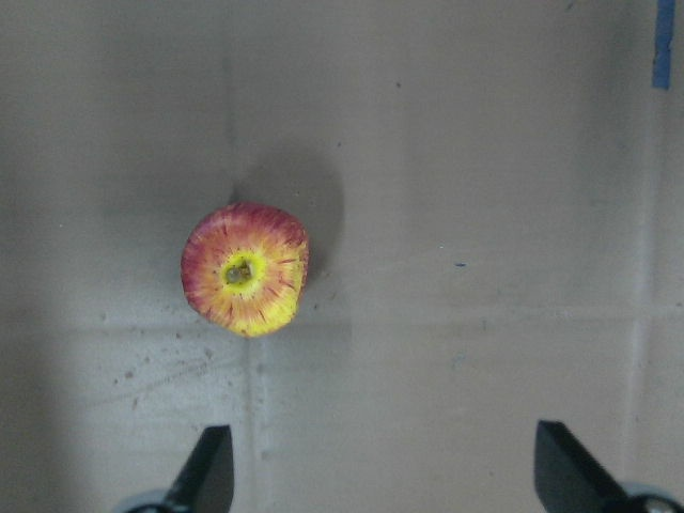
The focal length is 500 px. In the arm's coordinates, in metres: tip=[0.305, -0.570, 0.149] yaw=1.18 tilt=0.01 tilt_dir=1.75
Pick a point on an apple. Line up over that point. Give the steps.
Apple: at (246, 253)
Where the gripper would land: (364, 326)
Offset right in the image ≈ -0.060 m
Offset up in the image ≈ 0.053 m
Image right, in the arm's axes = (cos(yaw), sin(yaw)) = (cos(1.18), sin(1.18)) = (0.381, 0.925)
Image up, in the arm's axes = (-sin(yaw), cos(yaw)) = (-0.925, 0.381)
Move = offset right · image right + offset up · image up = -0.060 · (0.381, 0.925) + 0.053 · (-0.925, 0.381) = (-0.072, -0.035) m
Target = tip + move = (0.305, -0.570) + (-0.072, -0.035) = (0.233, -0.605) m
Distance to move = √((-0.072)² + (-0.035)²) = 0.080 m
Already lined up (within 0.02 m)? 0.080 ≥ 0.02, so no
